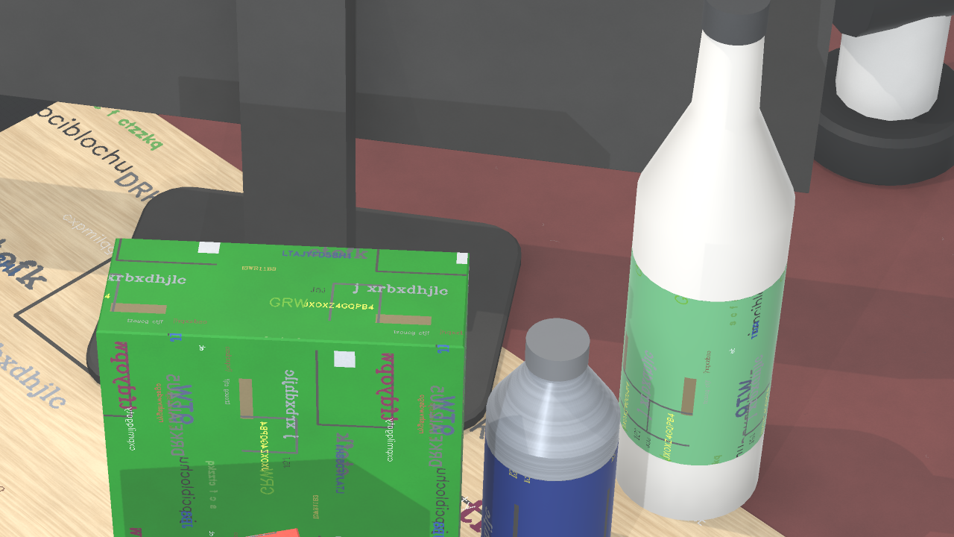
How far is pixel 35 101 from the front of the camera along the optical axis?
3.18 metres

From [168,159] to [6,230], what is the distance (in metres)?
0.11

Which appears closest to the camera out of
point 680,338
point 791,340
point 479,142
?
point 680,338

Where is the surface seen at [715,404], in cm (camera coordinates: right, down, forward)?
(11.8, 6.7, 133.8)

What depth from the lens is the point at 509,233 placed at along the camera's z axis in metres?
1.55

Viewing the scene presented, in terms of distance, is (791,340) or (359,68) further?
(791,340)

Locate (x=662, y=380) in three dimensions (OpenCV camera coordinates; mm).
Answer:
(92, 55, 1335)

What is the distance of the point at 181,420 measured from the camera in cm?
121.5

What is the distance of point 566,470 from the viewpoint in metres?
1.28

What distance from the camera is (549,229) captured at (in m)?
1.57

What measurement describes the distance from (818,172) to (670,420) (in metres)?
0.32

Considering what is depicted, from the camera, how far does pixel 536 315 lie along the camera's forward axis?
4.953 ft

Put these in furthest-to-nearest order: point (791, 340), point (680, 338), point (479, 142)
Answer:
1. point (791, 340)
2. point (479, 142)
3. point (680, 338)

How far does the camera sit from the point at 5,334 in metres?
1.49

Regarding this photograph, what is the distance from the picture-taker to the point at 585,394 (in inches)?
50.17

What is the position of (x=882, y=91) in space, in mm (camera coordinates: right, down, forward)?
(238, -104, 1585)

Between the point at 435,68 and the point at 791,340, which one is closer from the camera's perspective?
the point at 435,68

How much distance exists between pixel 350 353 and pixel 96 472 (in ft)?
0.89

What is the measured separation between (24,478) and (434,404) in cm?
29.7

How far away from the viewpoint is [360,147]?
162.1cm

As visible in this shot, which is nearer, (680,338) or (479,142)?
(680,338)

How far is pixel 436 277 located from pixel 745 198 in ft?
0.51

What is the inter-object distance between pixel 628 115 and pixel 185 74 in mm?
231
